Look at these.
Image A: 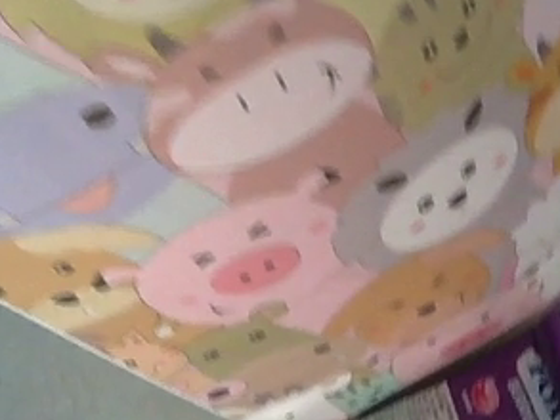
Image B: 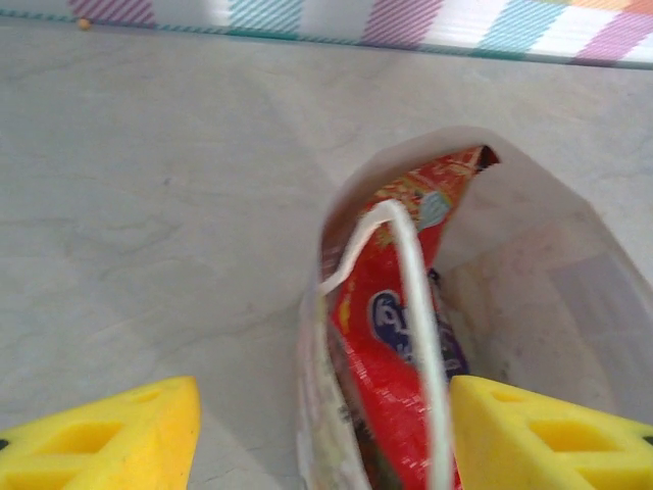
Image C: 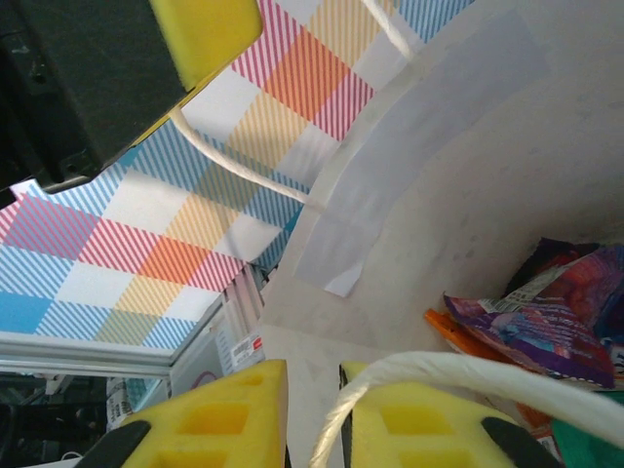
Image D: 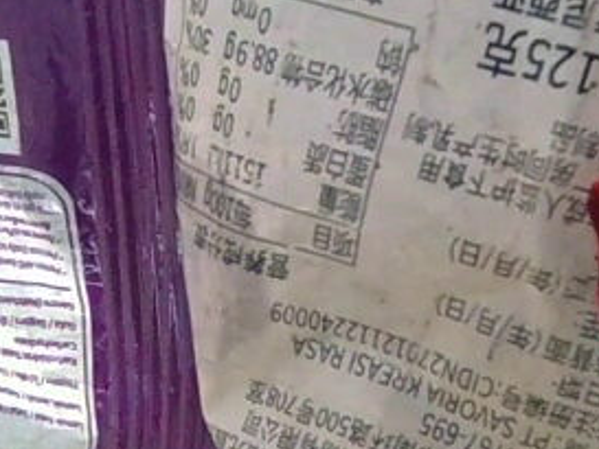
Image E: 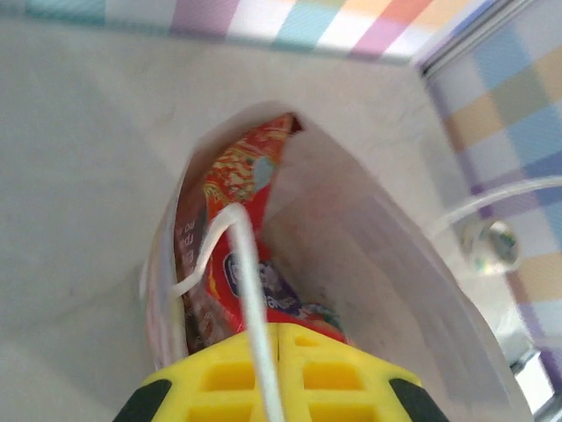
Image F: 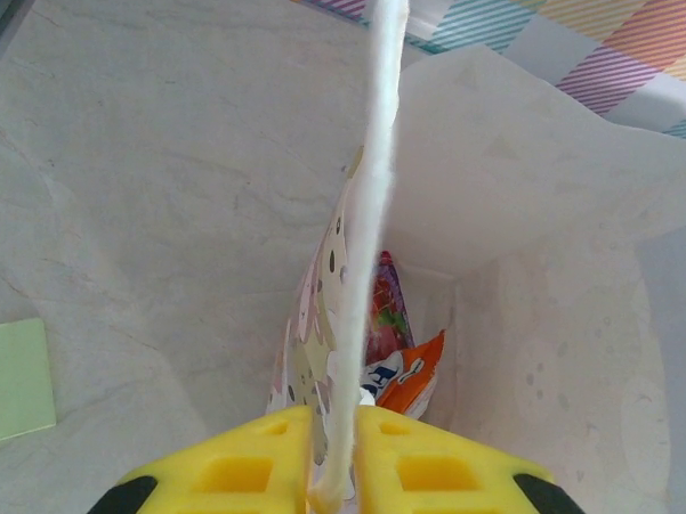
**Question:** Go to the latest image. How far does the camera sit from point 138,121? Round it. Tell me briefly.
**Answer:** Roughly 39 cm from the viewpoint.

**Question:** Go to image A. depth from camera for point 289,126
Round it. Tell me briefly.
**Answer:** Its depth is about 18 cm.

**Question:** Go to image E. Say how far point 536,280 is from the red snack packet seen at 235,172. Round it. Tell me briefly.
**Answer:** Just about 77 cm.

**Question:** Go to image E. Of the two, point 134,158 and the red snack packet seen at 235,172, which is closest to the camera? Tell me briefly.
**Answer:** The red snack packet seen at 235,172 is nearer the lens.

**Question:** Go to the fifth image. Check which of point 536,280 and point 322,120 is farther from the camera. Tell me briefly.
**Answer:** Probably point 536,280.

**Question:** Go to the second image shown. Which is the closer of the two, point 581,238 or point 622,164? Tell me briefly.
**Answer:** It's point 581,238.

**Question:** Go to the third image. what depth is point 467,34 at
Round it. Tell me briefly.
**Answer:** I'd say 15 cm.

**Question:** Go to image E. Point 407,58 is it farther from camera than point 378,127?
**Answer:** yes

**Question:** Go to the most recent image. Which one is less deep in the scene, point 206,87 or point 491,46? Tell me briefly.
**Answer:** Point 206,87 sits closer.

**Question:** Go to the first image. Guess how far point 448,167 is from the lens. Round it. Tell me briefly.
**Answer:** Looks like 22 cm.

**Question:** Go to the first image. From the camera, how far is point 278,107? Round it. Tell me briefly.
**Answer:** Roughly 17 cm.

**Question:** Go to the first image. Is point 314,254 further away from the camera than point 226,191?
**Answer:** yes

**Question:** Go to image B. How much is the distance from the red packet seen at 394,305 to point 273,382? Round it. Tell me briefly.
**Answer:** About 20 cm, straight-line.

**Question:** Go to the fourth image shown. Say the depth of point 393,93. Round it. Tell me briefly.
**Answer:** Maybe 7 cm.

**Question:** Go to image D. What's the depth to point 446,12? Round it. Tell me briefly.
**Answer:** The camera is 7 cm from point 446,12.

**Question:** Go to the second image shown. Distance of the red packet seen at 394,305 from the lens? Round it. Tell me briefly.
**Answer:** Roughly 22 cm.

